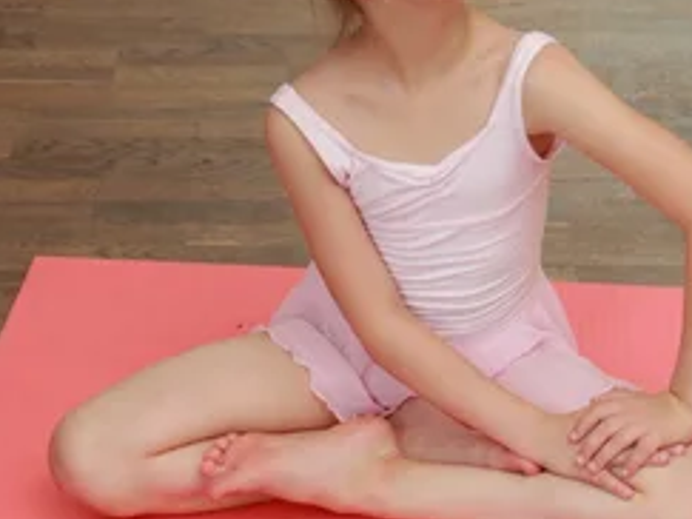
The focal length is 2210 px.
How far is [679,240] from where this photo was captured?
240cm

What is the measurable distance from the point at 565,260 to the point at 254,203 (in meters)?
0.36

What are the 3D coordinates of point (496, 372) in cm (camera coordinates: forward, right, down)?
(201, 14, 10)

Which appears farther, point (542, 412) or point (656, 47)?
point (656, 47)

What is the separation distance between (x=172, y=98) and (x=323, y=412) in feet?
2.62

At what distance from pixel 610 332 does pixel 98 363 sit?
51cm

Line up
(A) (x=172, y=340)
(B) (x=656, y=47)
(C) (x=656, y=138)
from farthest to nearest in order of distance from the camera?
(B) (x=656, y=47) > (A) (x=172, y=340) > (C) (x=656, y=138)

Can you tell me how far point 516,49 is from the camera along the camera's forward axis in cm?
188

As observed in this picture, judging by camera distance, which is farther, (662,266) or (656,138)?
(662,266)

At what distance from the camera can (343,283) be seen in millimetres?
1912

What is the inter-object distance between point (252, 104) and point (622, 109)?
904 mm

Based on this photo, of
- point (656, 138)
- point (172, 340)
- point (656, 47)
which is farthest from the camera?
point (656, 47)

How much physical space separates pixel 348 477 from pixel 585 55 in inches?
39.7

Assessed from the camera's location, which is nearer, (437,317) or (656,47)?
(437,317)

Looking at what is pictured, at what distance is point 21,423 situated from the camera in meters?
2.11

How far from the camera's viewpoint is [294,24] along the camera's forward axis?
2.89m

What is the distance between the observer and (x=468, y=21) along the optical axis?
1899 millimetres

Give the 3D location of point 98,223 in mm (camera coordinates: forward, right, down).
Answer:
(2443, -272, -39)

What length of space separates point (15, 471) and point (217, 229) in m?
0.48

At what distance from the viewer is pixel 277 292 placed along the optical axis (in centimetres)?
231

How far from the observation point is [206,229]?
8.00 feet

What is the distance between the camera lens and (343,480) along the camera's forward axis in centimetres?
195

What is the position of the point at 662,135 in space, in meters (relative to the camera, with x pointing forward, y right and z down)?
(1.86, 0.27, -0.10)
